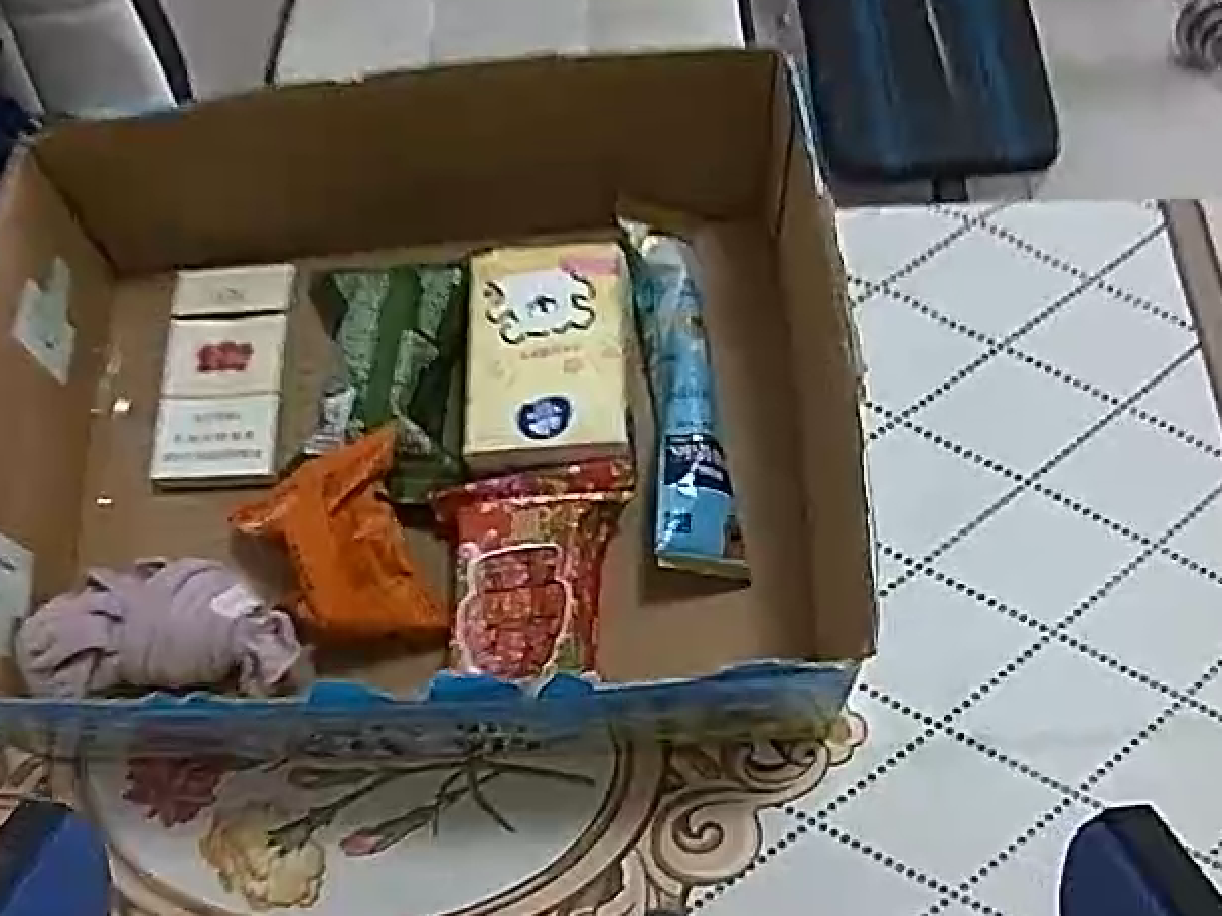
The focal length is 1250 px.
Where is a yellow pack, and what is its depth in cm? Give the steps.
Location: (552, 359)
Edges: (468, 356), (631, 356)
Size in pixels = 631 - 468 = 163 px
Actual size: about 6.5 cm
Depth = focal length * actual size / size in pixels = 1250 * 6.5 / 163 = 49.8 cm
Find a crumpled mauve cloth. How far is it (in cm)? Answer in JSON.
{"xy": [160, 631], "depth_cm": 45.8}
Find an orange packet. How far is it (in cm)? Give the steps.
Location: (351, 560)
Edges: (303, 462), (365, 650)
Size in pixels = sqrt((365 - 303)^2 + (650 - 462)^2) = 198 px
Actual size: about 7.8 cm
Depth = focal length * actual size / size in pixels = 1250 * 7.8 / 198 = 49.2 cm
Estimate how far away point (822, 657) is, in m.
0.47
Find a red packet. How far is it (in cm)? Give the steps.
Location: (526, 586)
Edges: (454, 575), (603, 569)
Size in pixels = sqrt((603 - 454)^2 + (575 - 569)^2) = 149 px
Actual size: about 5.7 cm
Depth = focal length * actual size / size in pixels = 1250 * 5.7 / 149 = 47.8 cm
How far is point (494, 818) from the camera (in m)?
0.47
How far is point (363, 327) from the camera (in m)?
0.51
